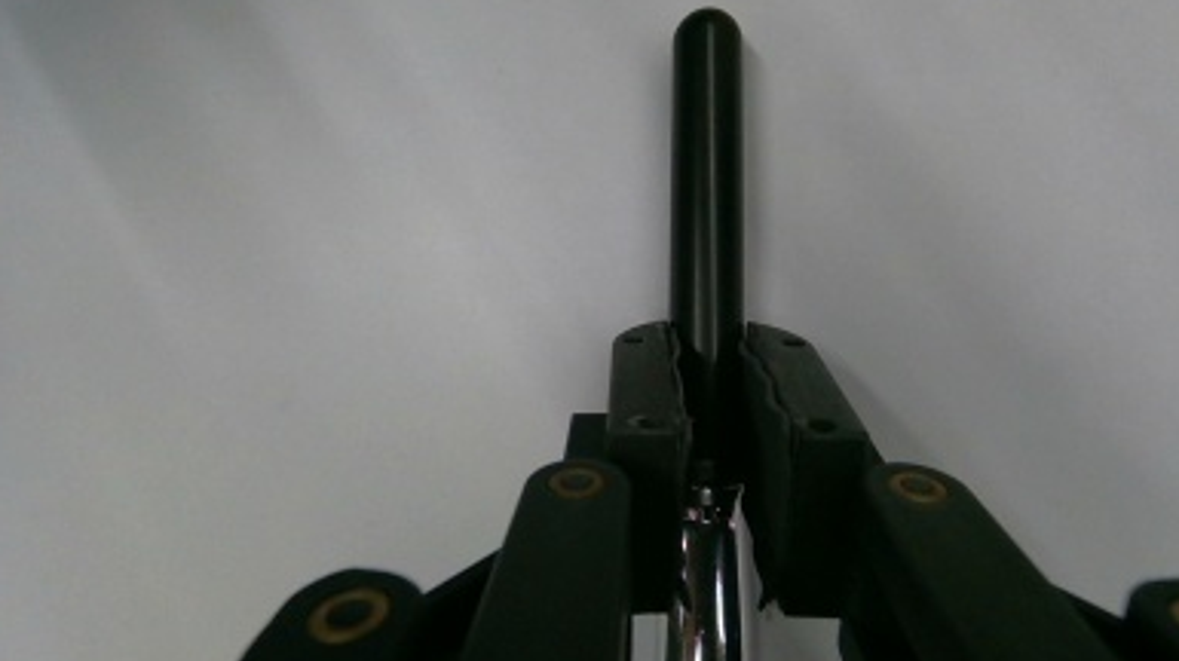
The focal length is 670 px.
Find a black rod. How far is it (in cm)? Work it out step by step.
Pixel: (705, 105)
Endpoints: (707, 10), (707, 466)
Size in the image = 466 - 10 = 456 px
Physical size ≈ 6.3 cm
Distance = focal length * physical size / size in the image = 670 * 6.3 / 456 = 9.3 cm
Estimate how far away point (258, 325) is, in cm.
12.1
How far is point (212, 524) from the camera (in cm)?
11.7
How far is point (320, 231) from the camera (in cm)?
12.3
